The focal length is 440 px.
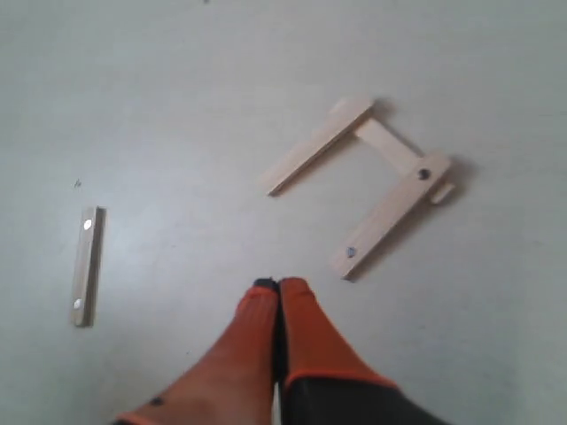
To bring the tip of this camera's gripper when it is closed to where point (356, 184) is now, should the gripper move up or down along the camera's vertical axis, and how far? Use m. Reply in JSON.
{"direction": "up", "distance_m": 0.040}

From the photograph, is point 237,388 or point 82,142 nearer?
point 237,388

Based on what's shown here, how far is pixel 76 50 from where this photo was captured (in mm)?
538

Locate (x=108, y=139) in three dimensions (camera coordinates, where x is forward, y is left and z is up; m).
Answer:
(0.463, 0.183, 0.059)

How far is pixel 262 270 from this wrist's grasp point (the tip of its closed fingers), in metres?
0.22

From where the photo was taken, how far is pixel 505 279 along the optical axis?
0.27 m

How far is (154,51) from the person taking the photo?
477 mm

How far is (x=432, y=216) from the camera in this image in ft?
0.99

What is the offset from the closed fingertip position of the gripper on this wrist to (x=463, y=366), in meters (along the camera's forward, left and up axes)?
(0.147, -0.111, -0.072)

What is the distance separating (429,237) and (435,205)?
23 millimetres

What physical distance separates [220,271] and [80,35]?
37.7 cm

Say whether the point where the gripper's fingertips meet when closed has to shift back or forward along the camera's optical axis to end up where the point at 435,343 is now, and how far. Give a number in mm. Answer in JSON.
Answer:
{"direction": "forward", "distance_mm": 158}

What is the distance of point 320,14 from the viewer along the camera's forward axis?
40.0 cm

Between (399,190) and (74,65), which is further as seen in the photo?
(74,65)

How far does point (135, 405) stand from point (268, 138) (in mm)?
244

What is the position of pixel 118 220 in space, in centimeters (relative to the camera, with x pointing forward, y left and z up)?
(42.1, 15.7, -2.4)

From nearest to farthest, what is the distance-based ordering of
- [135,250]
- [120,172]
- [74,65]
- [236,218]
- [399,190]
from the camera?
1. [399,190]
2. [236,218]
3. [135,250]
4. [120,172]
5. [74,65]

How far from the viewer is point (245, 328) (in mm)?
88

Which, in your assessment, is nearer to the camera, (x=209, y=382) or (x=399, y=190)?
(x=209, y=382)

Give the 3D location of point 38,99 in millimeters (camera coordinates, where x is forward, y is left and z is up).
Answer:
(538, 298, 117)

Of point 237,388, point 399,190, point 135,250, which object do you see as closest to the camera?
point 237,388

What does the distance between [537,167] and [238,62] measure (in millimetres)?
272

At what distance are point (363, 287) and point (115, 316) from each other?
0.22m

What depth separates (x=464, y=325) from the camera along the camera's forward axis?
0.27m

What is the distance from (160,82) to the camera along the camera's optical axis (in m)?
0.46

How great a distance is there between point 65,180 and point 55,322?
14.8 cm

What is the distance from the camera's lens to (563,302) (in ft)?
0.84
